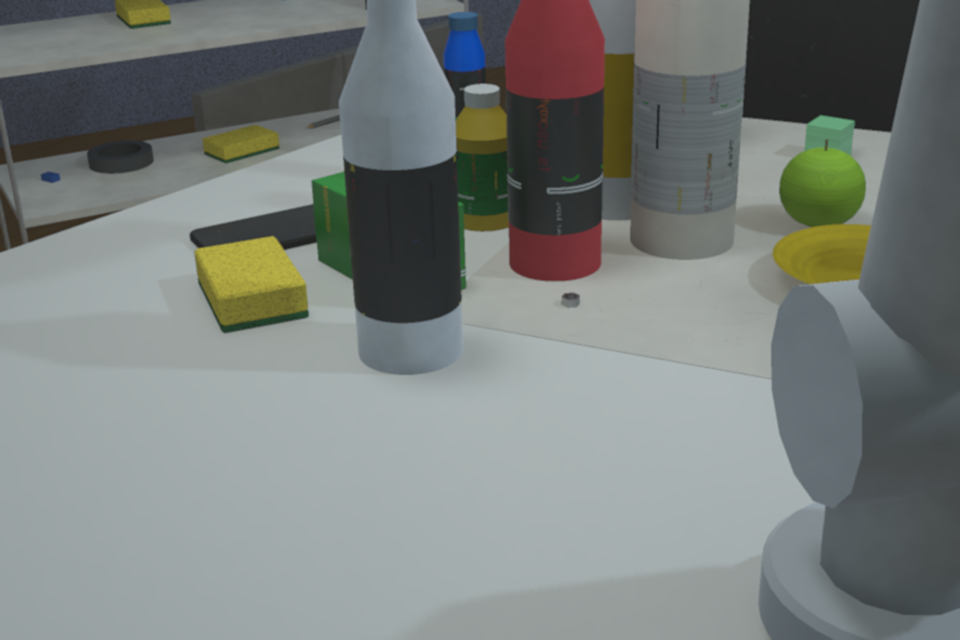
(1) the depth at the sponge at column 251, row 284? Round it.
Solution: 96cm
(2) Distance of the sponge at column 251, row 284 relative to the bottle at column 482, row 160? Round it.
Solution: 25cm
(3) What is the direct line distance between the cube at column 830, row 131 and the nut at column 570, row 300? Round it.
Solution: 42cm
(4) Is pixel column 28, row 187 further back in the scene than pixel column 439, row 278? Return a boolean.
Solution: true
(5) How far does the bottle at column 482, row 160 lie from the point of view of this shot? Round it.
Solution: 109cm
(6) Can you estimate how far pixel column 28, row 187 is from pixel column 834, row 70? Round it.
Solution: 135cm
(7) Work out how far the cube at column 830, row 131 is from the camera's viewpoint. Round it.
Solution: 125cm
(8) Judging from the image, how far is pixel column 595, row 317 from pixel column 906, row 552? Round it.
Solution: 41cm
